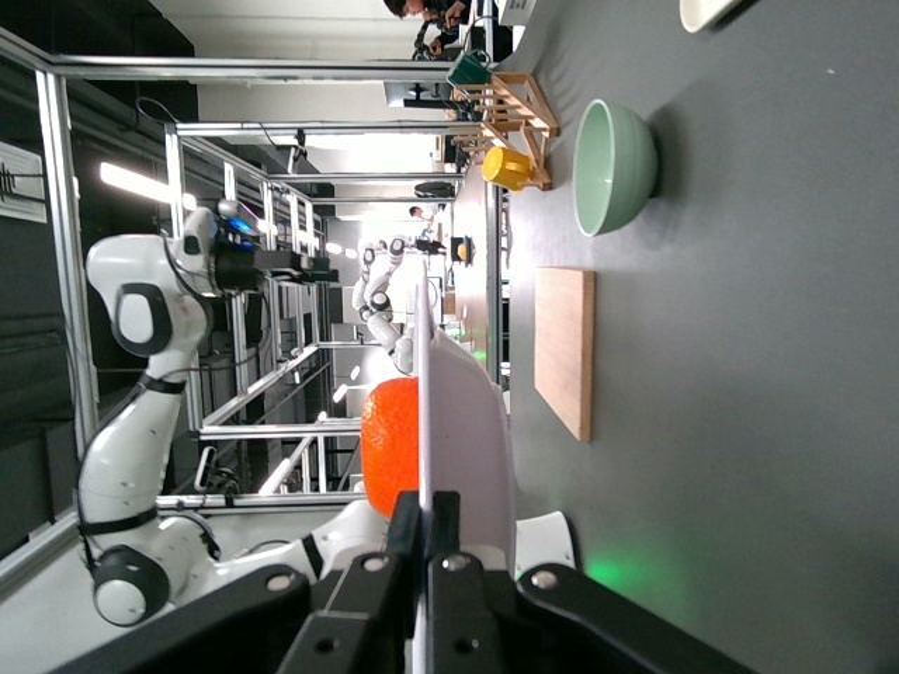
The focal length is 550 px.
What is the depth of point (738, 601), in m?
0.39
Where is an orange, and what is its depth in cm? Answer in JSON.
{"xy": [388, 434], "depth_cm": 22.3}
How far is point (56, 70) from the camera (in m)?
1.33
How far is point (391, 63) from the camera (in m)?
1.39
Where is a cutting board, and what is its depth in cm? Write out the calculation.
Pixel: (563, 291)
Opposite edges: (561, 418), (566, 268)
Size in the image = sqrt((566 - 561)^2 + (418 - 268)^2) = 150 px
Real size ≈ 23.3 cm
Depth = focal length * real size / size in the image = 550 * 23.3 / 150 = 85.4 cm
